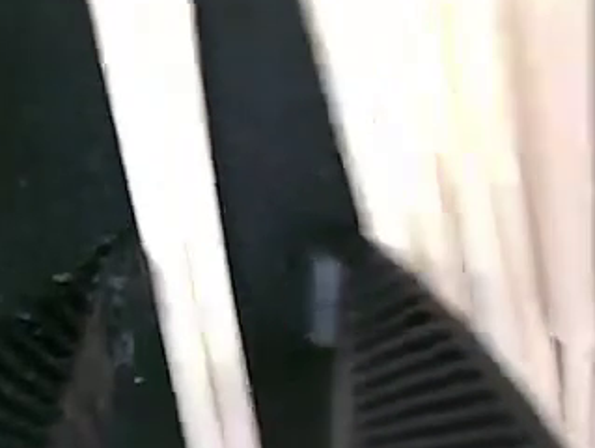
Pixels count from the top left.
Of the surface at (x=422, y=247) and the surface at (x=517, y=428), the one in front from the camera's view is the surface at (x=517, y=428).
The range from the camera to the surface at (x=362, y=60) is 101 mm.
From the lens, the surface at (x=64, y=232) is about 113 mm away.
The surface at (x=403, y=112) lies at a distance from the surface at (x=422, y=247) of about 20 mm.
The image puts the surface at (x=25, y=243) at a depth of 114 mm.
The image puts the surface at (x=403, y=112) at a depth of 105 mm.
